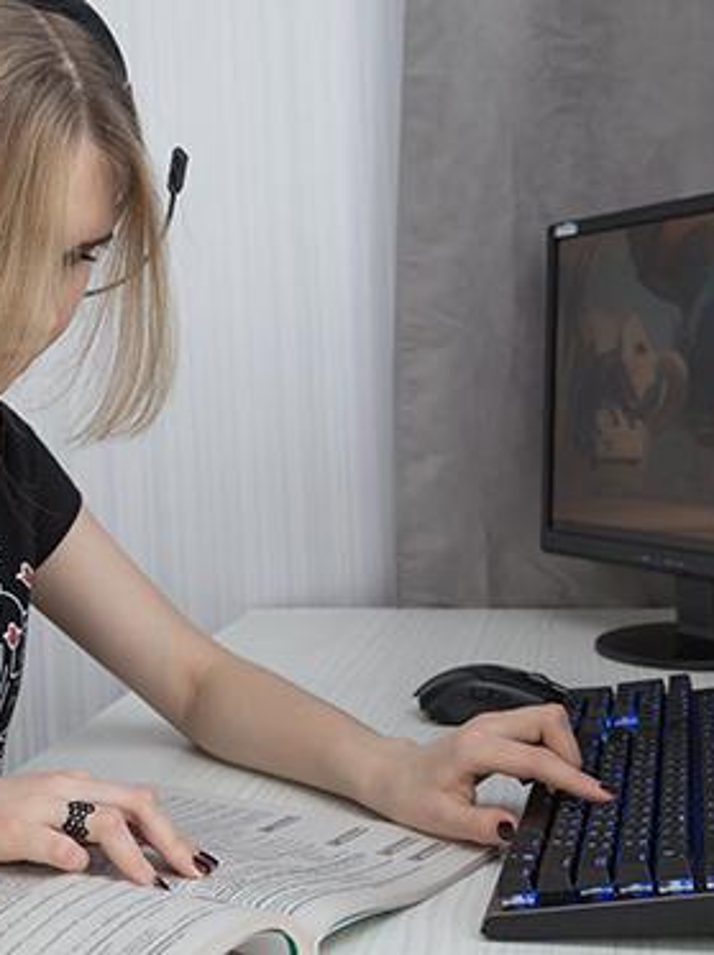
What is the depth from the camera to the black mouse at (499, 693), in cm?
120.3
